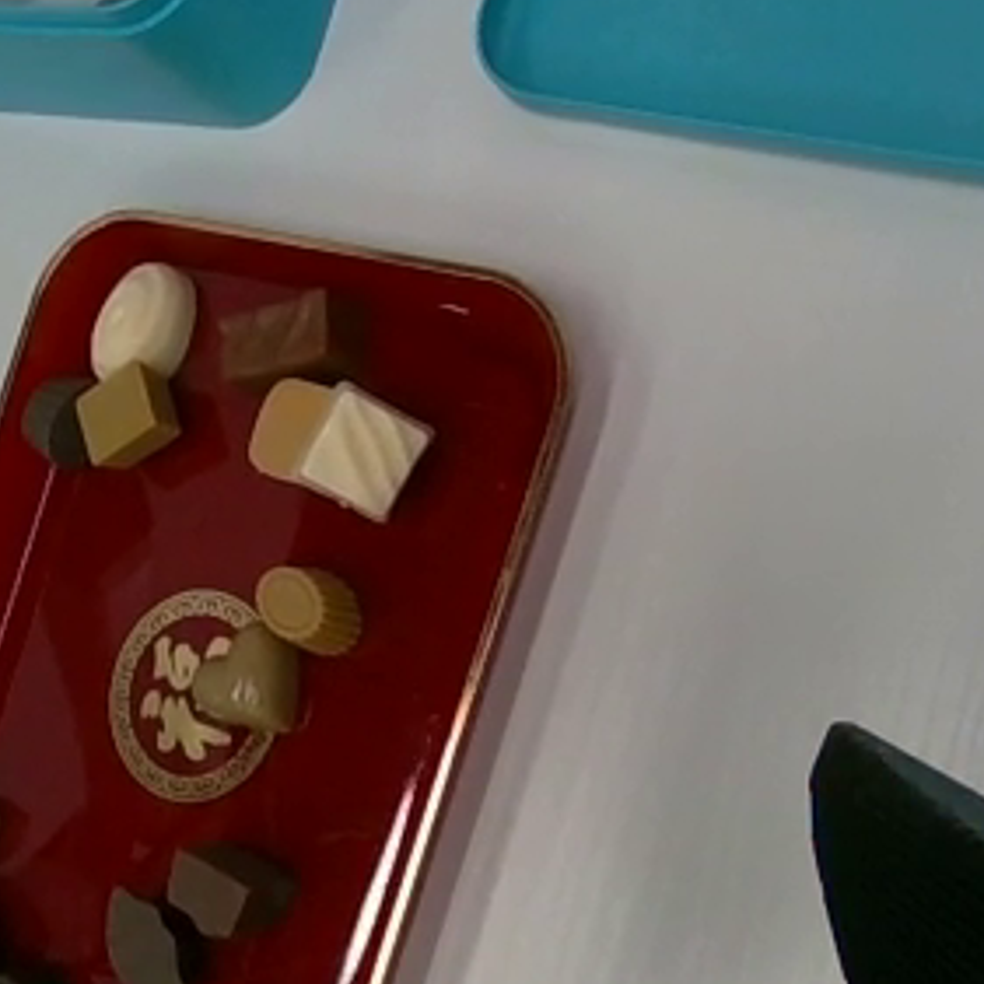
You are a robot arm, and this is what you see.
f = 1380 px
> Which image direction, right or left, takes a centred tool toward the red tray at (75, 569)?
Left
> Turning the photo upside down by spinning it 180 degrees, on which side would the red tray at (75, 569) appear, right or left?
Right
